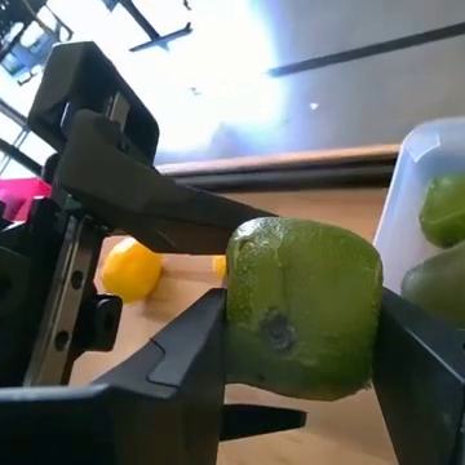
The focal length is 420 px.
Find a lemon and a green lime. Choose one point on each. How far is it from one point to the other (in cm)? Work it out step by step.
Lemon: pixel (131, 271), depth ~ 38.4 cm
Green lime: pixel (457, 206), depth ~ 24.4 cm
Offset in the image plane ~ 24.1 cm
Depth offset = 38.4 - 24.4 = 14.0 cm
Total distance = sqrt(offset in the image plane**2 + depth offset**2) = sqrt(24.1**2 + 14.0**2) = 27.9 cm
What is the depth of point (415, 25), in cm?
177.0
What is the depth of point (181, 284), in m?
0.395
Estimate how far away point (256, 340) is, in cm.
8.7
